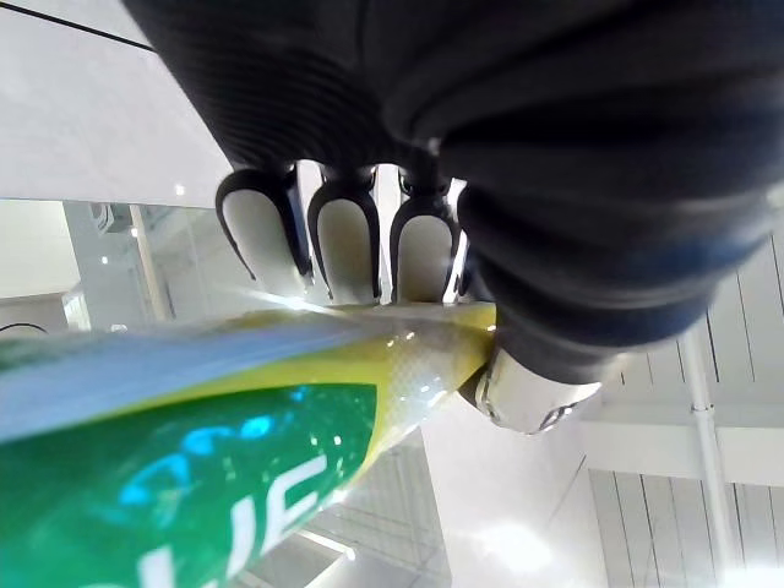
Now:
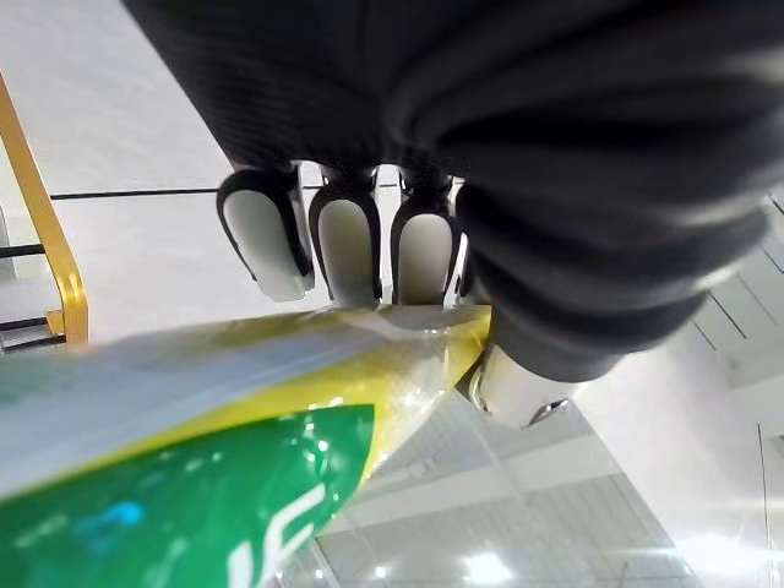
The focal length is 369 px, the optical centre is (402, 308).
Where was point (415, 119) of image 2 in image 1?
on the gripper
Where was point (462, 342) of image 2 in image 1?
moved
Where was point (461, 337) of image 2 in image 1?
moved
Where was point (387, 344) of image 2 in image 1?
moved
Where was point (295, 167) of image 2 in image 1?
on the gripper
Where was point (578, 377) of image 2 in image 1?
on the gripper
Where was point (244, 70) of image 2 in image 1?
on the gripper
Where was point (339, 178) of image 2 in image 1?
on the gripper
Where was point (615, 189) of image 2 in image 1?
on the gripper
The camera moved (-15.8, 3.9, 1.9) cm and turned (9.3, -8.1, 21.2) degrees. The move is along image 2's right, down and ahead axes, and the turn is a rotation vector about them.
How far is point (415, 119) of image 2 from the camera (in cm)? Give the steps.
In image 1: it moves with the camera, so can't triangulate
Depth ≈ 6.2 cm
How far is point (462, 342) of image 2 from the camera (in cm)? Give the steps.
In image 1: it moved, so can't triangulate
Depth ≈ 10.1 cm
